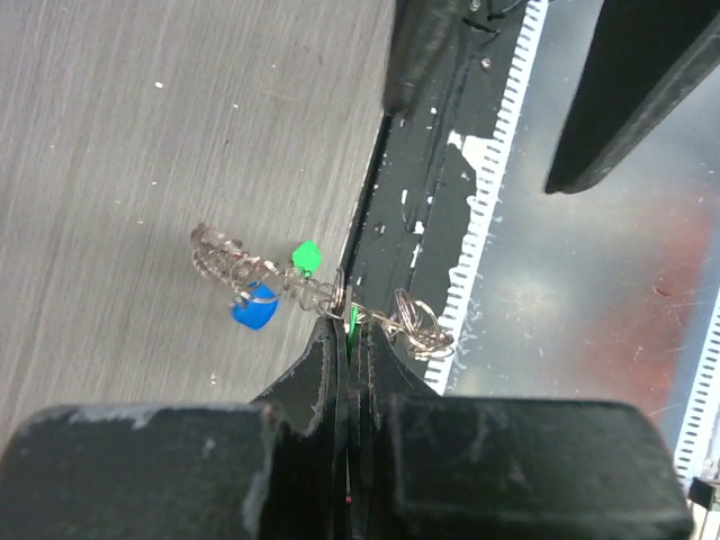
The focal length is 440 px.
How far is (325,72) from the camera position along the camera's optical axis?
15.66 inches

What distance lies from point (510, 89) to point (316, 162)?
0.215m

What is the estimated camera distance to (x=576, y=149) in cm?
10.9

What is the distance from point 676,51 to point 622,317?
491 mm

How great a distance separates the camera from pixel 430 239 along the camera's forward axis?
17.12 inches

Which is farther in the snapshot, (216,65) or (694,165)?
(694,165)

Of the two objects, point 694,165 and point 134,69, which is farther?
point 694,165

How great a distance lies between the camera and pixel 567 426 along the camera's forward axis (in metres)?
0.033

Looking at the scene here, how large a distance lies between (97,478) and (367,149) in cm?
40.6

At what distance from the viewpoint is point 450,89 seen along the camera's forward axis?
430mm

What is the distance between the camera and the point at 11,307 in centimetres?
34.4

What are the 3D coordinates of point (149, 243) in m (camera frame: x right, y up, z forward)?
(-0.178, 0.024, 0.368)

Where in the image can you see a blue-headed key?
(255, 309)

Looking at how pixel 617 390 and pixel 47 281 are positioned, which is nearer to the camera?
pixel 47 281

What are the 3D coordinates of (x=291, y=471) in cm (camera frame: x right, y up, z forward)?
(-0.6, -1.7, 3.7)

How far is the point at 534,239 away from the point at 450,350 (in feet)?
0.490

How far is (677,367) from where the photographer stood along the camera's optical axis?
53.6cm

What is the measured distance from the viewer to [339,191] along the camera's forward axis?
0.409 meters
